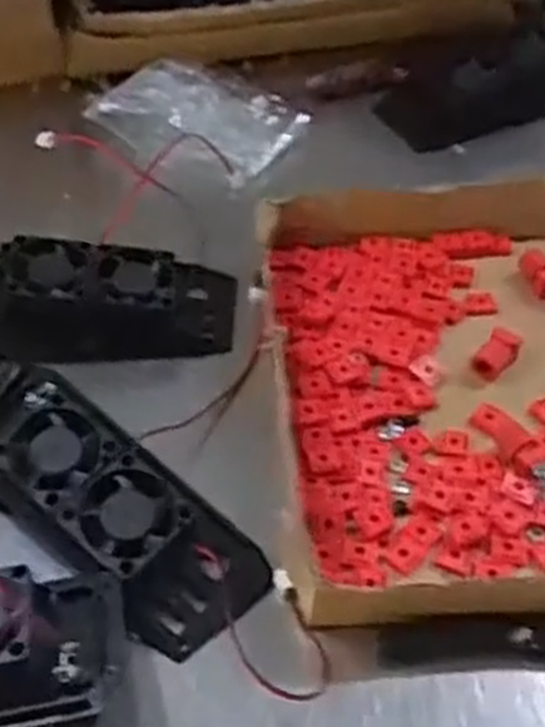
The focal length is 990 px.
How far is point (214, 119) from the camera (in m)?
0.586
